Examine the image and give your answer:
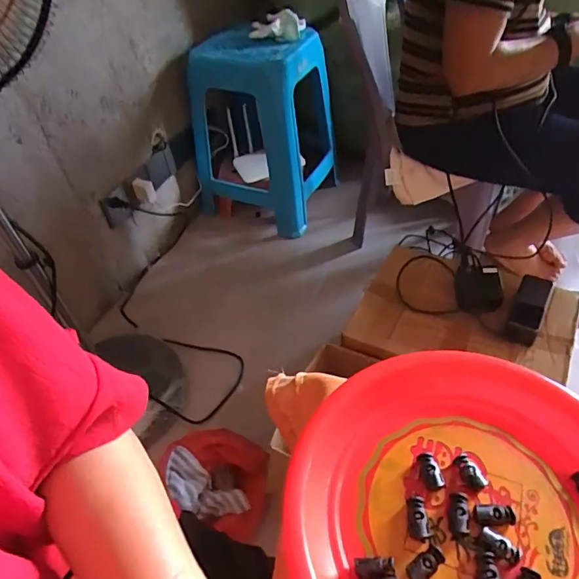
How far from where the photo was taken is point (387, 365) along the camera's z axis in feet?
1.33

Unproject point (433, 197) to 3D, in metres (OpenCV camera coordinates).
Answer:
(0.313, -0.200, 1.001)

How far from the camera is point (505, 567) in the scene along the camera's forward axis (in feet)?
1.02

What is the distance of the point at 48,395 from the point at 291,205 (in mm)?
1123

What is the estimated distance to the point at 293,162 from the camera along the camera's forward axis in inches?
50.92

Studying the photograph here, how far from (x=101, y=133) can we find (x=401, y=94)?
65.4 centimetres

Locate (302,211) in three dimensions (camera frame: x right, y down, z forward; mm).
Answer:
(40, -233, 1368)

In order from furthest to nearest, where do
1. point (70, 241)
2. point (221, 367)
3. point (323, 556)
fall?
point (221, 367) > point (70, 241) > point (323, 556)

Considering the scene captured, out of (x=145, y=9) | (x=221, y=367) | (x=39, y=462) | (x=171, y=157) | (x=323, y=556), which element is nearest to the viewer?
(x=39, y=462)

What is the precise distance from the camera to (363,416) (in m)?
0.39

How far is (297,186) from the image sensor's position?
1.34 m

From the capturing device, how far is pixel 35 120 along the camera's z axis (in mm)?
854

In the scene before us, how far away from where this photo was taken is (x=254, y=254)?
1.32 meters

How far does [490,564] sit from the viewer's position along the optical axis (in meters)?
0.31

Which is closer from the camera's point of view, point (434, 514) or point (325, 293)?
point (434, 514)

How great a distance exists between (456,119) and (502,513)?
840mm

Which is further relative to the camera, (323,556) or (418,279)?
(418,279)

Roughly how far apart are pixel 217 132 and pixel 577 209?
90.5cm

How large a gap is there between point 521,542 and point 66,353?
33.1 centimetres

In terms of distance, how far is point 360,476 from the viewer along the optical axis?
1.182 feet

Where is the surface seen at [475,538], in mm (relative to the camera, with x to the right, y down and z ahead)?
(131, 176, 325)

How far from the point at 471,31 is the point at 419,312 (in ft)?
1.73

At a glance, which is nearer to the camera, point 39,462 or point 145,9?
point 39,462
